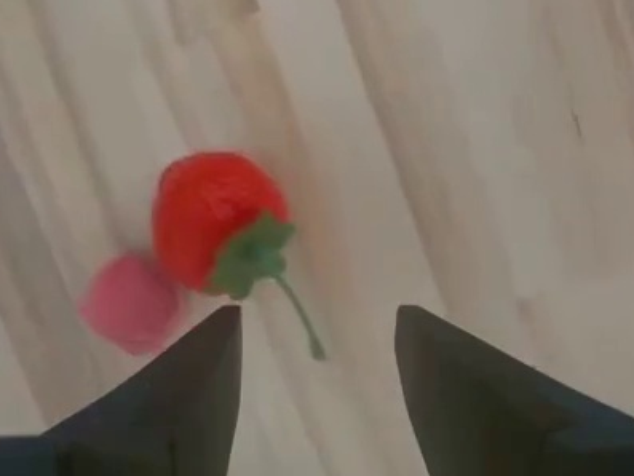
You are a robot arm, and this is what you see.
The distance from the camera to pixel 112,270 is 15.8 cm.
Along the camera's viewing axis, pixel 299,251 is 16.6 cm out.
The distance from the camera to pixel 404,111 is 15.9 cm.
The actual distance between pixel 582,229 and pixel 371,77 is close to 8.0 cm.
